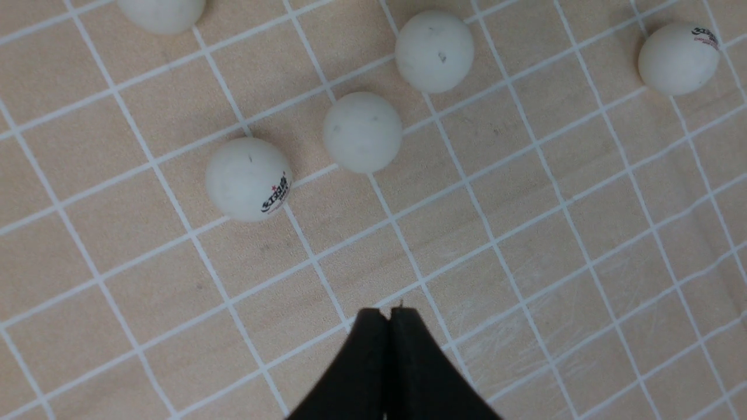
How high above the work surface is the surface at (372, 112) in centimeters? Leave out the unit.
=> 3.7
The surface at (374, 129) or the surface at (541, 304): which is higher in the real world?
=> surface at (374, 129)
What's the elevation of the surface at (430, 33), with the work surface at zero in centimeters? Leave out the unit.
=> 3.7
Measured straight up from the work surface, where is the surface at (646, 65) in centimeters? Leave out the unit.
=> 1.7
